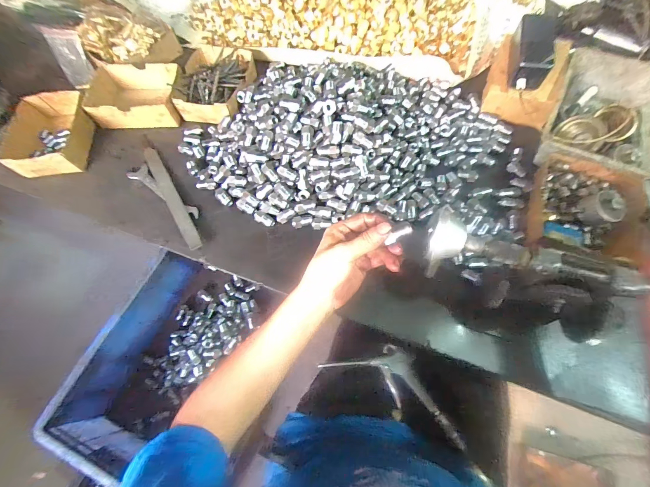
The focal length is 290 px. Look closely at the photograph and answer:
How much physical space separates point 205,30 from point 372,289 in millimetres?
754

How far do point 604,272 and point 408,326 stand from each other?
23.7 centimetres

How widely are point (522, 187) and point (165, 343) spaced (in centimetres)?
78.6

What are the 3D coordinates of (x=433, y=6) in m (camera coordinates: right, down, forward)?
(0.246, -0.539, 0.666)

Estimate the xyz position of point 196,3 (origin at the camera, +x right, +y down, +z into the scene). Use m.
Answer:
(-0.342, -0.641, 0.782)

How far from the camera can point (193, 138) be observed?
592mm

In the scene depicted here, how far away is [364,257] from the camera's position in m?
0.35

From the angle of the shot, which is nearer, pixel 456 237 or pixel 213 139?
pixel 456 237

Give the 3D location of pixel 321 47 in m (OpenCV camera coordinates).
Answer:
(-0.009, -0.442, 0.660)

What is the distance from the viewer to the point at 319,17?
662 mm

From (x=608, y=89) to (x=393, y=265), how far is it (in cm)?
61.9

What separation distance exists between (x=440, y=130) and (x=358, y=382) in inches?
19.40

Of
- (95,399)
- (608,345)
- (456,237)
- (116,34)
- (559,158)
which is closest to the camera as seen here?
(456,237)

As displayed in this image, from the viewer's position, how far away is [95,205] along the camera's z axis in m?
0.57

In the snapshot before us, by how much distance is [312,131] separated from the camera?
0.47m

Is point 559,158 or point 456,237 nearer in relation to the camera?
point 456,237

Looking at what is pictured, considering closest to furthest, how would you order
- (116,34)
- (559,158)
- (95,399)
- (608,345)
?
(608,345) < (559,158) < (95,399) < (116,34)

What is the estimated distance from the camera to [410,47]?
63.5 cm

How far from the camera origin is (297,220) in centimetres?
49.3

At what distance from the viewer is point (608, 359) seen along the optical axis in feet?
1.30

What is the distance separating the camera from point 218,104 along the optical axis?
1.862 feet

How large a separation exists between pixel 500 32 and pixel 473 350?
0.63 m

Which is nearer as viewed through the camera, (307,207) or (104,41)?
(307,207)
